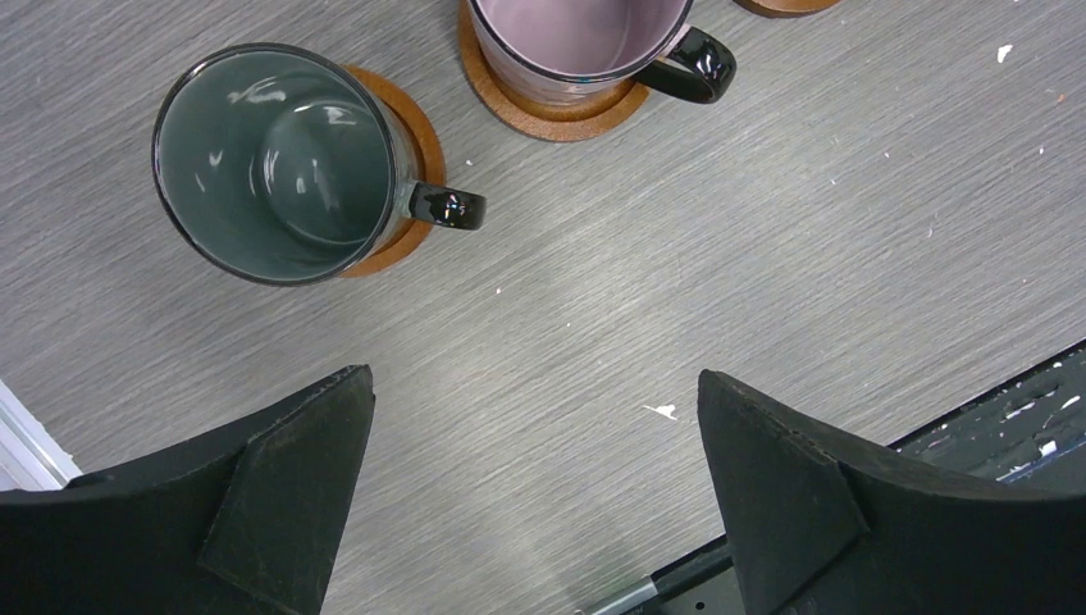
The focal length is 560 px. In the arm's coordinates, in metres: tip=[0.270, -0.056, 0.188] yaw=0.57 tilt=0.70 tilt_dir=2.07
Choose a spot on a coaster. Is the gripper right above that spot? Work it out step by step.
Coaster: pixel (575, 122)
Spot straight below the gripper: (520, 290)
Offset right in the picture ≈ 0.029 m
Offset up in the picture ≈ 0.092 m
Picture right, in the arm's axes = (cos(yaw), sin(yaw)) = (cos(0.57), sin(0.57)) = (0.842, 0.540)
Picture up, in the arm's axes = (-sin(yaw), cos(yaw)) = (-0.540, 0.842)
Move = offset right × picture right + offset up × picture up = 0.029 × (0.842, 0.540) + 0.092 × (-0.540, 0.842) = (-0.025, 0.093) m
Target = tip + move = (0.270, -0.056) + (-0.025, 0.093) = (0.245, 0.037) m
Distance to move = √((-0.025)² + 0.093²) = 0.096 m
Lined up (within 0.02 m)? 0.096 ≥ 0.02, so no
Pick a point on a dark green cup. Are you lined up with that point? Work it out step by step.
Dark green cup: pixel (288, 185)
Spot straight below the gripper: (520, 290)
Offset right in the picture ≈ -0.120 m
Offset up in the picture ≈ 0.058 m
Picture right, in the arm's axes = (cos(yaw), sin(yaw)) = (cos(0.57), sin(0.57)) = (0.842, 0.540)
Picture up, in the arm's axes = (-sin(yaw), cos(yaw)) = (-0.540, 0.842)
Move = offset right × picture right + offset up × picture up = -0.120 × (0.842, 0.540) + 0.058 × (-0.540, 0.842) = (-0.132, -0.016) m
Target = tip + move = (0.270, -0.056) + (-0.132, -0.016) = (0.138, -0.072) m
Distance to move = √((-0.132)² + (-0.016)²) = 0.133 m
Lined up (within 0.02 m)? 0.133 ≥ 0.02, so no
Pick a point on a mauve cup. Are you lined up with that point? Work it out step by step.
Mauve cup: pixel (564, 45)
Spot straight below the gripper: (520, 290)
Offset right in the picture ≈ 0.022 m
Offset up in the picture ≈ 0.129 m
Picture right, in the arm's axes = (cos(yaw), sin(yaw)) = (cos(0.57), sin(0.57)) = (0.842, 0.540)
Picture up, in the arm's axes = (-sin(yaw), cos(yaw)) = (-0.540, 0.842)
Move = offset right × picture right + offset up × picture up = 0.022 × (0.842, 0.540) + 0.129 × (-0.540, 0.842) = (-0.051, 0.120) m
Target = tip + move = (0.270, -0.056) + (-0.051, 0.120) = (0.219, 0.064) m
Distance to move = √((-0.051)² + 0.120²) = 0.130 m
Lined up (within 0.02 m)? 0.130 ≥ 0.02, so no
